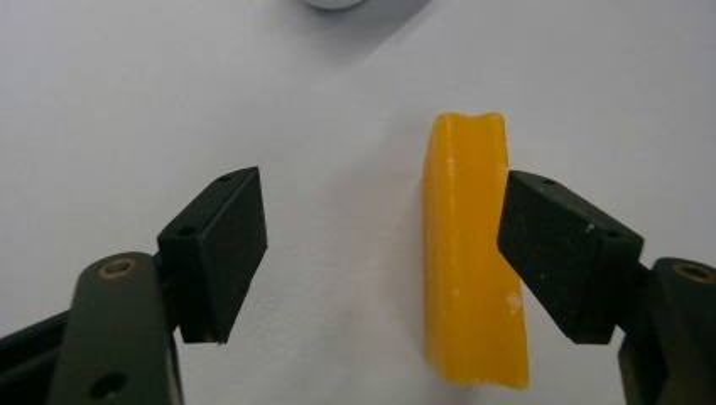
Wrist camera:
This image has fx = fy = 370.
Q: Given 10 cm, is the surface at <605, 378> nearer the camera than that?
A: no
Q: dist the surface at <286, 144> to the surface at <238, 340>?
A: around 0.118 m
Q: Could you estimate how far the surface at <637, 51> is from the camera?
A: around 0.241 m
